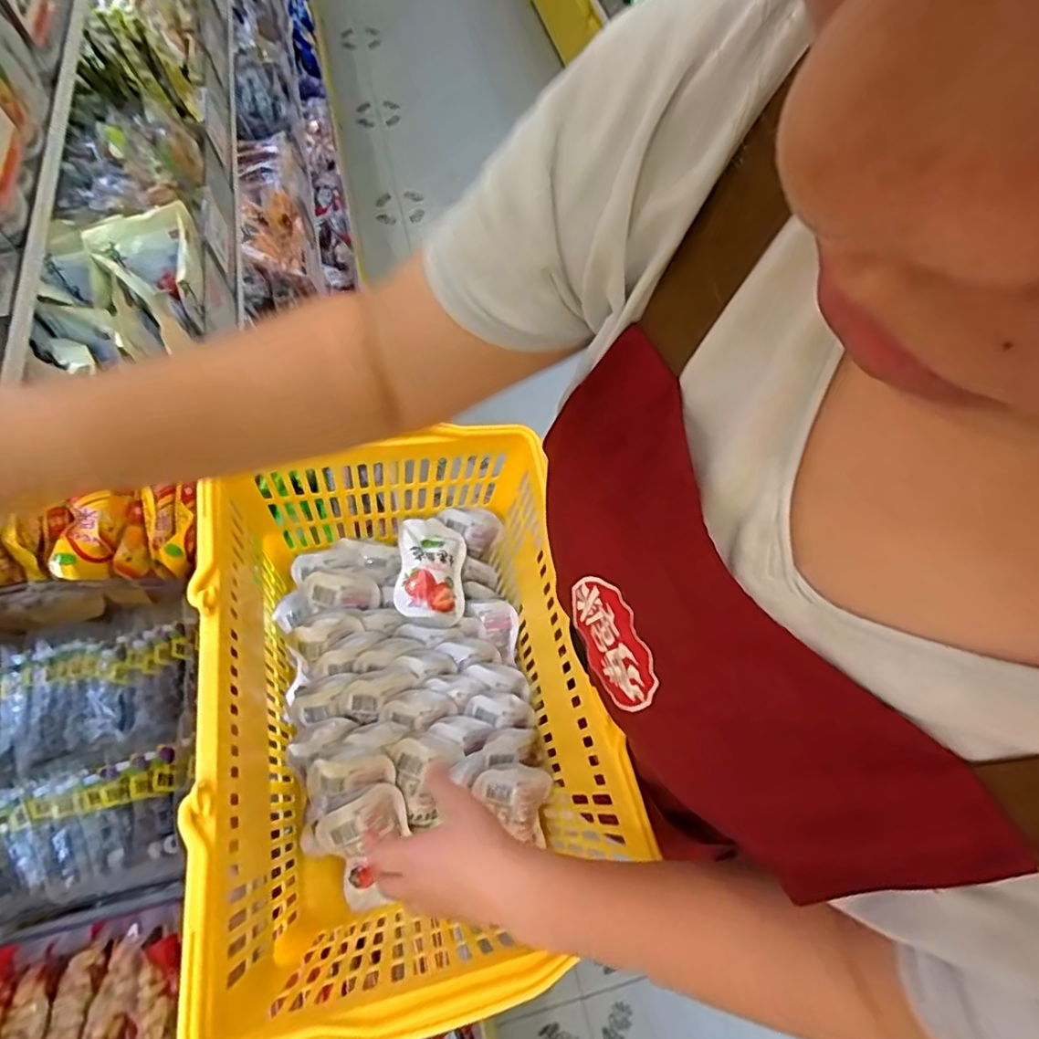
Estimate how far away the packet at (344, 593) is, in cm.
61.0
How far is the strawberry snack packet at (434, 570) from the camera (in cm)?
63.9
